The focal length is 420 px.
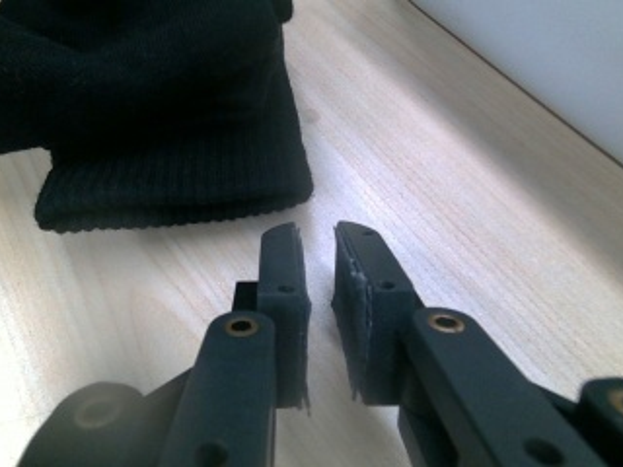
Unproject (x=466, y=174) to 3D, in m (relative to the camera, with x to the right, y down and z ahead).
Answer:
(0.049, -0.019, 0.137)

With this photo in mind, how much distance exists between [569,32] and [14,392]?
0.186m

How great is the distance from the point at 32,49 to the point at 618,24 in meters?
0.141

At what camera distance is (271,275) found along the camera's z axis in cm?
7.8

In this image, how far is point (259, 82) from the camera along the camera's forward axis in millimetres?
115

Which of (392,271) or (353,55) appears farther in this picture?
(353,55)

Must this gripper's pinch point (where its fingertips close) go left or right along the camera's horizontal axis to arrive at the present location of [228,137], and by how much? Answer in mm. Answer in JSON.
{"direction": "left", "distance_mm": 23}

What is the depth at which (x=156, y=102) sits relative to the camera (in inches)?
4.45

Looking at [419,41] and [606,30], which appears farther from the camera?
[419,41]

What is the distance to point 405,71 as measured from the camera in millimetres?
154

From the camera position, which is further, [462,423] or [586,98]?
[586,98]

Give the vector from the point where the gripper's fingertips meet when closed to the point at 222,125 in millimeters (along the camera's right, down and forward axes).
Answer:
(-25, -39, 4)

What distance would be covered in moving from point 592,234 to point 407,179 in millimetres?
54

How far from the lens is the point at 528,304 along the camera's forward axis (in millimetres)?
121

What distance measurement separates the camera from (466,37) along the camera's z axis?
15.3 centimetres

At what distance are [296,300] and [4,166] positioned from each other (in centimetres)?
13.8

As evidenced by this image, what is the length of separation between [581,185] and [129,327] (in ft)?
0.469

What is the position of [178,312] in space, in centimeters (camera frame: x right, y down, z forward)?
(-4.0, 2.4, 12.3)

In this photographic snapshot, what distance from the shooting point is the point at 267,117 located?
0.120 meters

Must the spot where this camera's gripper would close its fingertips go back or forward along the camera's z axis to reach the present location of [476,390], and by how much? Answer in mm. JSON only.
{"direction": "back", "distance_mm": 60}

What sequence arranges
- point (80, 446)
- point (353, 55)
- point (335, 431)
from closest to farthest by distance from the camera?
point (80, 446), point (335, 431), point (353, 55)

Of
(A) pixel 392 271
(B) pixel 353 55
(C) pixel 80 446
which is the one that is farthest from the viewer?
(B) pixel 353 55

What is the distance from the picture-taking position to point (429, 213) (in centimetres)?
13.3

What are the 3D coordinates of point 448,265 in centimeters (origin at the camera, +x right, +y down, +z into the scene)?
(4.0, 0.9, 12.6)

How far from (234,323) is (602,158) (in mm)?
130

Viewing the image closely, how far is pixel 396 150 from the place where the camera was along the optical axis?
0.466 feet

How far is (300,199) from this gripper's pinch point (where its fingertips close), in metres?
0.020
